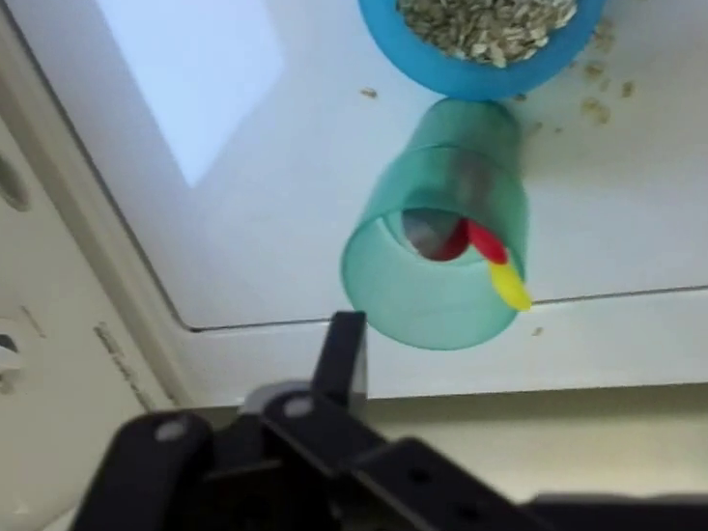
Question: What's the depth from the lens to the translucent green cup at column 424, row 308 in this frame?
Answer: Around 13.6 inches.

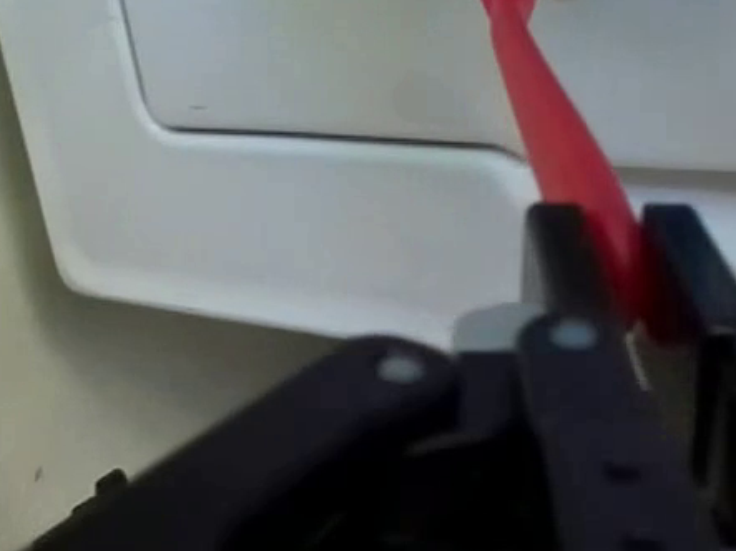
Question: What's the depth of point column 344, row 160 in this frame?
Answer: Around 17.6 inches.

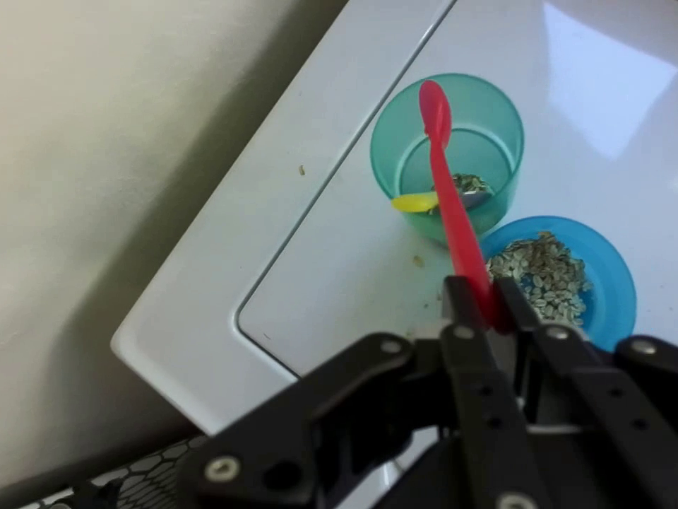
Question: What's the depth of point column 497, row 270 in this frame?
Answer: Around 15.1 inches.

